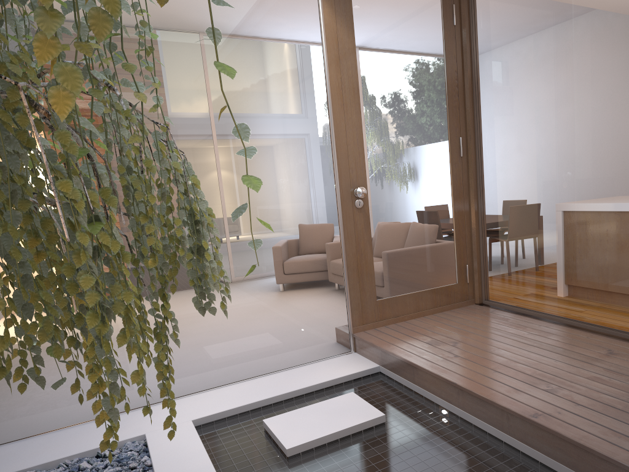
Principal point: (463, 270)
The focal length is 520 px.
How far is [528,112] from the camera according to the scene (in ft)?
11.5

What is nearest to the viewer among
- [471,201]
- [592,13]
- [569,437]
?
[569,437]

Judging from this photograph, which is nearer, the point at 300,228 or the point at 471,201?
the point at 300,228

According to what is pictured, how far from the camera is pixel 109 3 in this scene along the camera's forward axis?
0.42 metres

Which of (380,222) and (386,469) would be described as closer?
(386,469)

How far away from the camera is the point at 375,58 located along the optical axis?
3510mm

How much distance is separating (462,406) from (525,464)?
0.52 m

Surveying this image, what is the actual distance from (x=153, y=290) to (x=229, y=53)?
2.37 metres

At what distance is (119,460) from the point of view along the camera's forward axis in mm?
2410

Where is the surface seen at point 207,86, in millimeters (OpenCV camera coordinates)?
(-1454, -1047, 2940)

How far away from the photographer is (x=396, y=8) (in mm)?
3559

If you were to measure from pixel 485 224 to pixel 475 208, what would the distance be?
0.15 metres

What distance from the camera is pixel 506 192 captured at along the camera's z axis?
381 centimetres

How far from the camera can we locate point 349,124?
11.3 feet

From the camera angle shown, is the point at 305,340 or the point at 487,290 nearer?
the point at 305,340

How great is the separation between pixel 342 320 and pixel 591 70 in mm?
2245

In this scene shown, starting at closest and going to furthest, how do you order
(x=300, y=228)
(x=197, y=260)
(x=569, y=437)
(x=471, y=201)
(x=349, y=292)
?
(x=197, y=260), (x=569, y=437), (x=300, y=228), (x=349, y=292), (x=471, y=201)

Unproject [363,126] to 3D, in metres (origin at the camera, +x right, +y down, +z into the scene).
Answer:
(-0.67, -0.98, 3.52)

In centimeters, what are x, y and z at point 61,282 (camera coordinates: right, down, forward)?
(-76, 2, 99)

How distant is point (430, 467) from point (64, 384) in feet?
6.66

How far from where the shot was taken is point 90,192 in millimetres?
717

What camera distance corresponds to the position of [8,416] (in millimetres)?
2588

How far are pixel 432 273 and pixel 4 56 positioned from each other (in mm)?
3281
